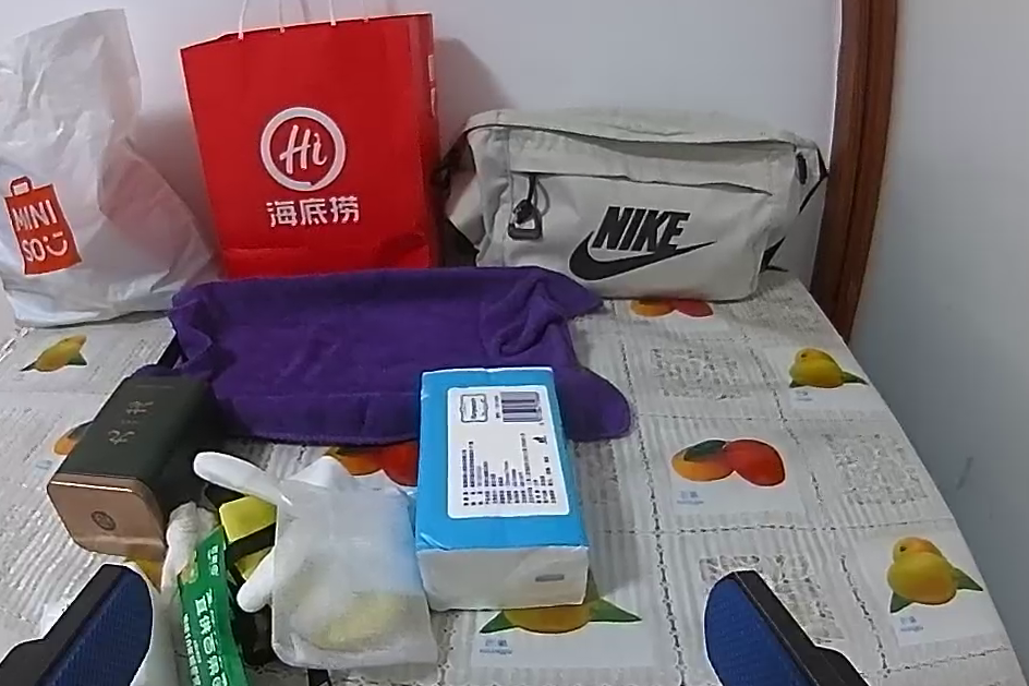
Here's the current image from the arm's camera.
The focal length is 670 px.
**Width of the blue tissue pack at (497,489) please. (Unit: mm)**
Around 88 mm across.

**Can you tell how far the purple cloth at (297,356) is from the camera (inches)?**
It's 23.2 in away.

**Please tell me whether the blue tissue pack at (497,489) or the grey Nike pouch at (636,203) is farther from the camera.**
I think the grey Nike pouch.

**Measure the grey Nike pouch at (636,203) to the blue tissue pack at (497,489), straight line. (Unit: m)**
Best guess: 0.363 m.

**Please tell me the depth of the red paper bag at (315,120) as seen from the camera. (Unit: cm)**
The red paper bag at (315,120) sits about 59.9 cm away.

